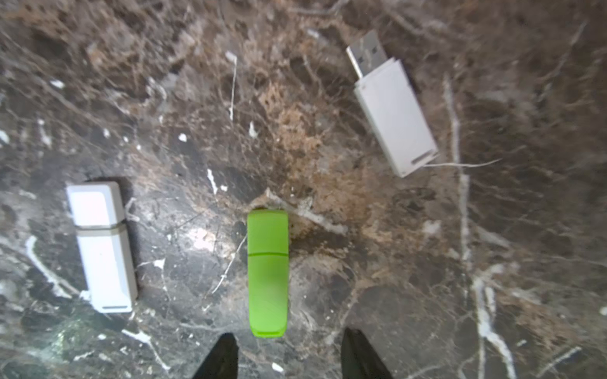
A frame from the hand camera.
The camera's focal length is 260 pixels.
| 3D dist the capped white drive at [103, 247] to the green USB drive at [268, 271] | 0.072 m. |
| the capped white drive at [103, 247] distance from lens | 0.107 m. |
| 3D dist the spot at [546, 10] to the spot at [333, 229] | 0.119 m. |
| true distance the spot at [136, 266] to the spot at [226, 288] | 0.043 m. |
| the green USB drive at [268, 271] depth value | 0.116 m. |
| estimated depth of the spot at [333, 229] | 0.123 m. |
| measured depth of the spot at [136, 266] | 0.119 m. |
